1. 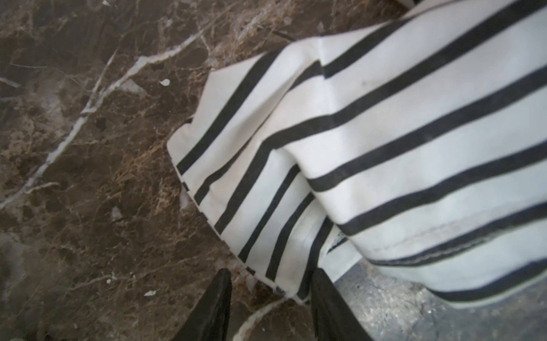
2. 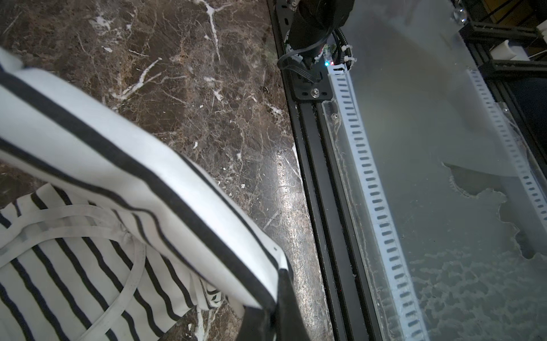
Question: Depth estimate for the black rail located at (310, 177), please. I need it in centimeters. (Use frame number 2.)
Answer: Approx. 28.6 cm

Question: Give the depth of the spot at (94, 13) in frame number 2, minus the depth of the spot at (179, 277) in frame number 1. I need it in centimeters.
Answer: 17.1 cm

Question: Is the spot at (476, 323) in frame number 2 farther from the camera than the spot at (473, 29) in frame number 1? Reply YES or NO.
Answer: YES

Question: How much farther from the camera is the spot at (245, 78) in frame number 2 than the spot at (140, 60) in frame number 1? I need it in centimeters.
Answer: 18.5 cm

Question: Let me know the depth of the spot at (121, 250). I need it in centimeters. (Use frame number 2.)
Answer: Approx. 20.6 cm

